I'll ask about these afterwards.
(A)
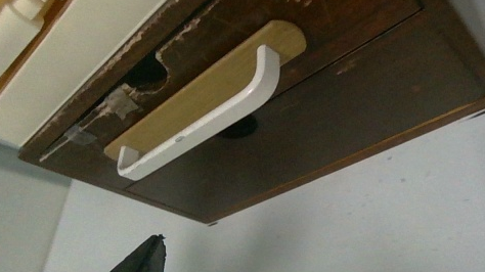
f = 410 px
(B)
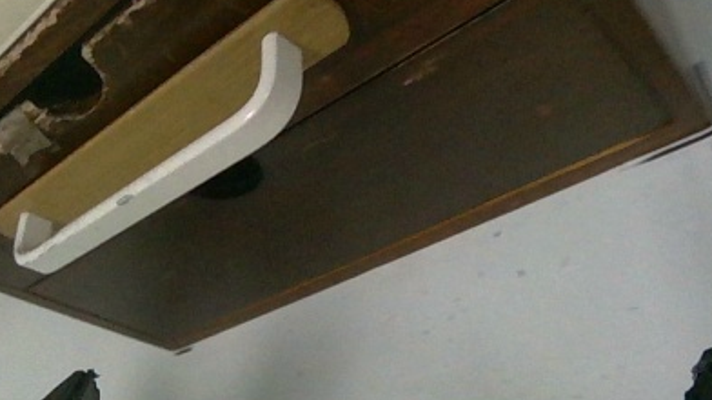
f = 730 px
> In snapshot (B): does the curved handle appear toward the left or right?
left
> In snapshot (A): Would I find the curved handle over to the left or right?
left
